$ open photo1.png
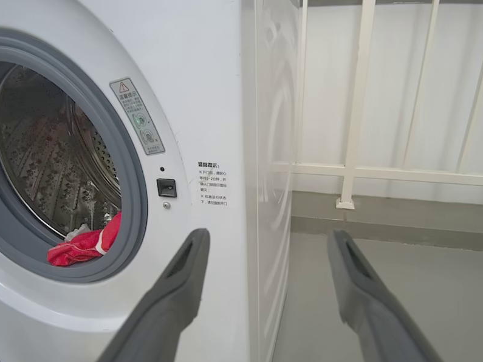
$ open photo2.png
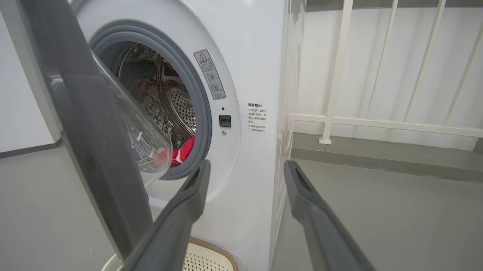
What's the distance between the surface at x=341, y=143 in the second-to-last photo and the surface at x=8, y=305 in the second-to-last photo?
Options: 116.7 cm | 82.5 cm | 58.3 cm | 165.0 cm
116.7 cm
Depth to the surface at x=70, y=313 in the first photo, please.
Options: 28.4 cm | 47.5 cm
47.5 cm
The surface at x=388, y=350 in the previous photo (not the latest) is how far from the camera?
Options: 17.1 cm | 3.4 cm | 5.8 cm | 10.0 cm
5.8 cm
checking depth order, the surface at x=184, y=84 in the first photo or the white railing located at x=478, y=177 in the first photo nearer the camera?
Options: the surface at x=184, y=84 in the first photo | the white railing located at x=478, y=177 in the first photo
the surface at x=184, y=84 in the first photo
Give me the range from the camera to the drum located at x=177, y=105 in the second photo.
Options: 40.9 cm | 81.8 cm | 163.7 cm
81.8 cm
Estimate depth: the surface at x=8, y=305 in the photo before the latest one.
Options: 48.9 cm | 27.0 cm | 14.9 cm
48.9 cm
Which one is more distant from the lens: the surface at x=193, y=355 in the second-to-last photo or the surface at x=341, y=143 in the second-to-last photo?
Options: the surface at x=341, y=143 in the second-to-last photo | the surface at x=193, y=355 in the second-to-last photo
the surface at x=341, y=143 in the second-to-last photo
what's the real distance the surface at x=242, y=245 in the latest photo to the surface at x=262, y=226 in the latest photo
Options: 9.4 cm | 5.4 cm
9.4 cm
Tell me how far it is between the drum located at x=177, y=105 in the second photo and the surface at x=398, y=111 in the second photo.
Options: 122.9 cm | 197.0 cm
122.9 cm
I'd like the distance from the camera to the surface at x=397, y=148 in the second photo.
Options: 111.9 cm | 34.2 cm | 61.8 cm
111.9 cm
